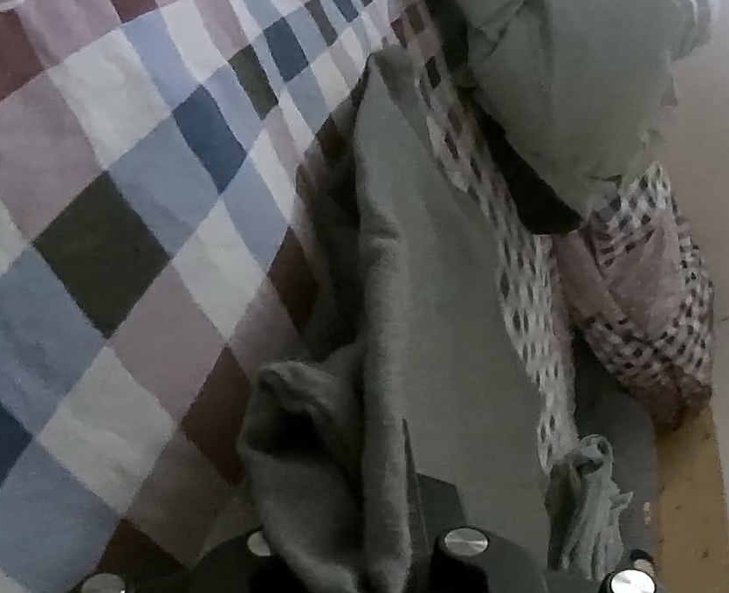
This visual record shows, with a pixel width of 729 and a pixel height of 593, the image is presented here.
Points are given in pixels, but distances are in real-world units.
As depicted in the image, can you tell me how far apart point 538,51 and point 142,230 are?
0.407 m

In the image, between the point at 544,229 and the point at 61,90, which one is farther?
the point at 544,229

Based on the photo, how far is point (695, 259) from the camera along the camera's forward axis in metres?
1.148

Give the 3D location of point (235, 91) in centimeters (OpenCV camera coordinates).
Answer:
(-3.9, -6.3, 15.3)

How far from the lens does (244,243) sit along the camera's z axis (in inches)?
5.35

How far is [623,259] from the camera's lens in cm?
92.1

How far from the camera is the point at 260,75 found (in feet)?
0.581

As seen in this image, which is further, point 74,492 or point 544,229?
point 544,229

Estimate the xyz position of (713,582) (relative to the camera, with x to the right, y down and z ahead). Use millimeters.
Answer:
(846, 688, 961)

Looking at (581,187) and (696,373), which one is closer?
(581,187)

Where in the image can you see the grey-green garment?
(424,305)

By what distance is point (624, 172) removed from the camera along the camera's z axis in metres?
0.482

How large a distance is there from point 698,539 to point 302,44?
1412 mm

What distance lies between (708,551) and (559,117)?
1203 millimetres

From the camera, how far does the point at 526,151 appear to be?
536 mm

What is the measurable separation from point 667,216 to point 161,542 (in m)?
1.080

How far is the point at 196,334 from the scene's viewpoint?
0.385 ft

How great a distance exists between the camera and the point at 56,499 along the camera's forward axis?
0.268ft
